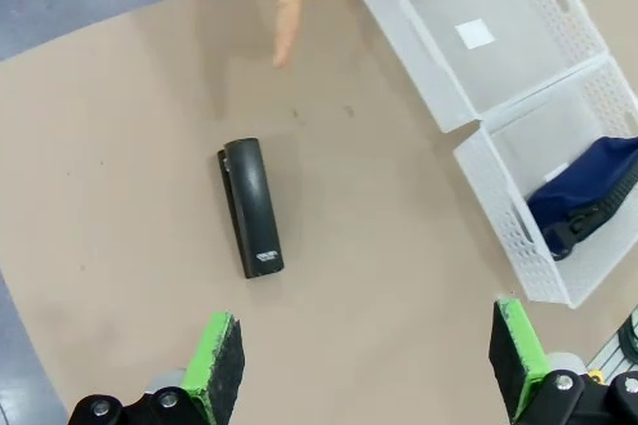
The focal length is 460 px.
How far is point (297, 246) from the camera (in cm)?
41.8
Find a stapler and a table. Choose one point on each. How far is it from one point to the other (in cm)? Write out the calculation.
Stapler: at (251, 209), depth ≈ 36.4 cm
Table: at (92, 173), depth ≈ 37.0 cm
Offset across the image ≈ 15.2 cm
Depth offset = 37.0 − 36.4 = 0.6 cm
Straight-line distance = √(offset across the image² + depth offset²) = √(15.2² + 0.6²) = 15.2 cm
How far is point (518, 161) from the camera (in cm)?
53.2
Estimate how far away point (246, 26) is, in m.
0.456
